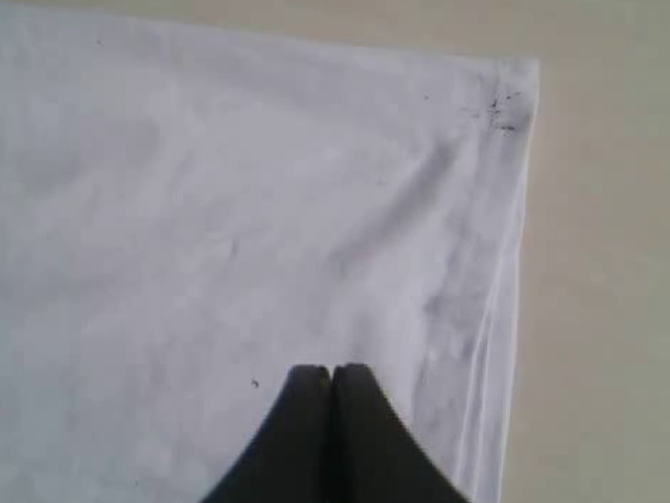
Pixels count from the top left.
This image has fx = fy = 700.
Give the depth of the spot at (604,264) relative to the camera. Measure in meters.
0.31 meters.
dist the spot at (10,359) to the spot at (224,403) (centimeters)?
10 centimeters.
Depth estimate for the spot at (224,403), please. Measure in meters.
0.30 meters.
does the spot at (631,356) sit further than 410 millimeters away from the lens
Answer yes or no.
No.
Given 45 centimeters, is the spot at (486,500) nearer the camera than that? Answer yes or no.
Yes.
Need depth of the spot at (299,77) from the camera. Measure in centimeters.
34 centimeters.
